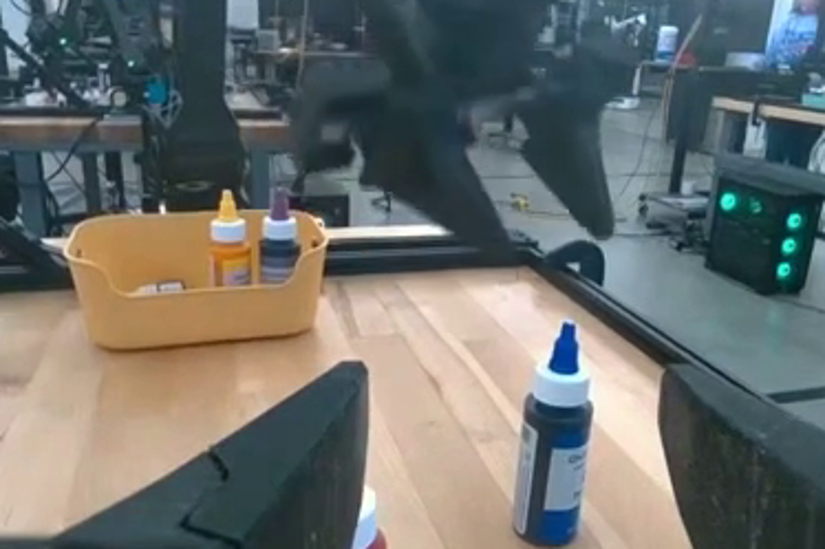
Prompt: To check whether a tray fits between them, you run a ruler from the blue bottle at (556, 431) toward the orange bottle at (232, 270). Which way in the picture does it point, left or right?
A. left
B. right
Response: A

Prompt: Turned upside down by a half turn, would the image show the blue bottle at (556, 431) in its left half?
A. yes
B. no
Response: A

